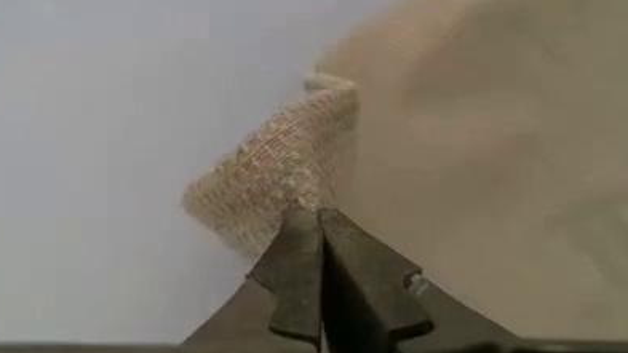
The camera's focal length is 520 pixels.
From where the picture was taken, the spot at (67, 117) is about 268 mm away.
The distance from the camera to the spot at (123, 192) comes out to 263 mm.
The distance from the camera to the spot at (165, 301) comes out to 254 mm.
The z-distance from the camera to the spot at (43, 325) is 246 mm.
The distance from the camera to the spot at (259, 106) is 278 mm.
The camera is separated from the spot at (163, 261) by 258 mm.
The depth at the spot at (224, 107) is 276 mm.
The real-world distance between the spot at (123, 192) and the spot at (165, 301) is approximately 60 mm.
